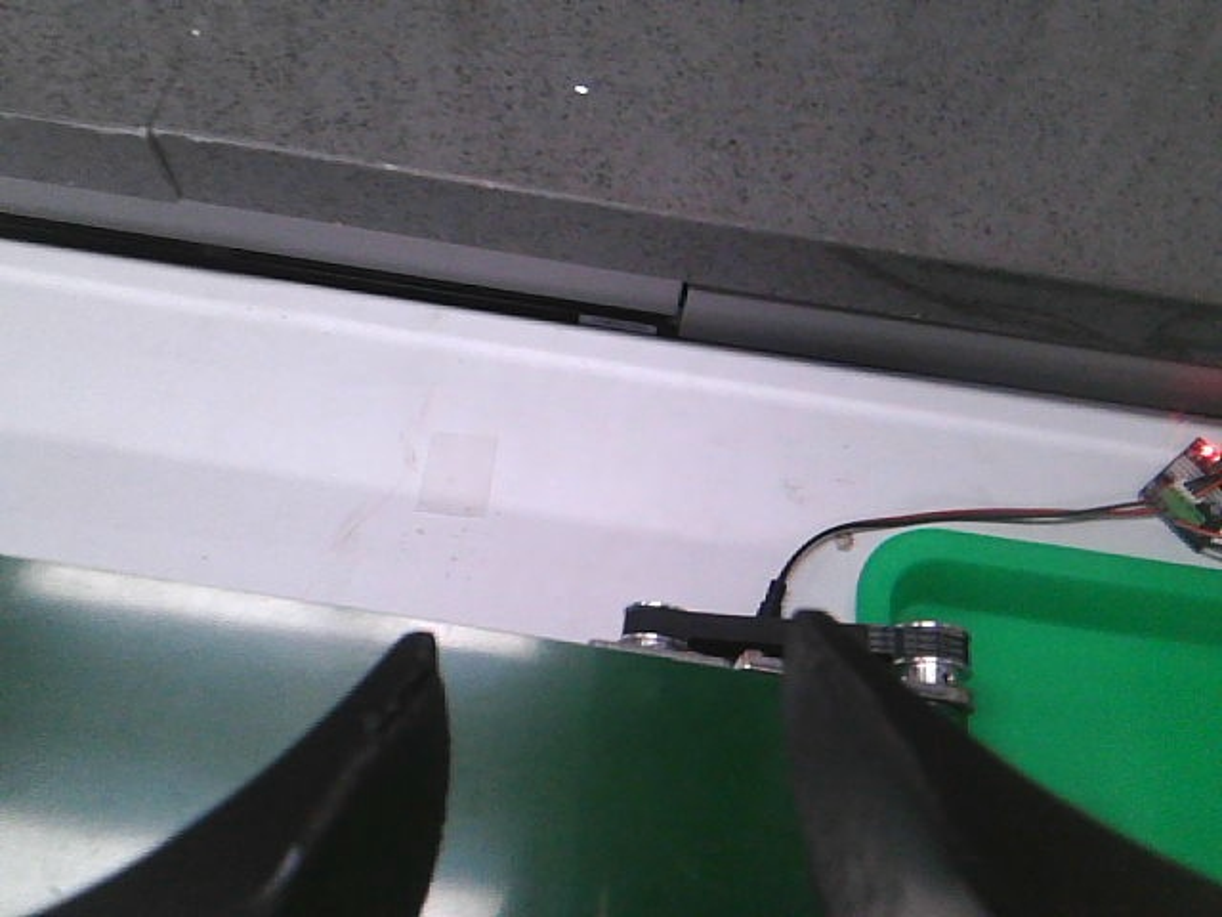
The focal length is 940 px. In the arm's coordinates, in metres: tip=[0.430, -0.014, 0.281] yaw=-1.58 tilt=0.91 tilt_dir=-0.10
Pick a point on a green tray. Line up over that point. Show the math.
Green tray: at (1096, 648)
Spot straight below the gripper: (554, 880)
Gap right in the image ≈ 0.223 m
Gap up in the image ≈ 0.093 m
Image right, in the arm's axes = (cos(yaw), sin(yaw)) = (cos(-1.58), sin(-1.58)) = (-0.009, -1.000)
Image up, in the arm's axes = (-sin(yaw), cos(yaw)) = (1.000, -0.009)
Move = gap right · image right + gap up · image up = 0.223 · (-0.009, -1.000) + 0.093 · (1.000, -0.009) = (0.091, -0.224) m
New position = tip + move = (0.430, -0.014) + (0.091, -0.224) = (0.521, -0.238) m
Length of the move = √(0.091² + (-0.224)²) = 0.242 m
Lined up already (within 0.02 m)? 0.242 ≥ 0.02, so no
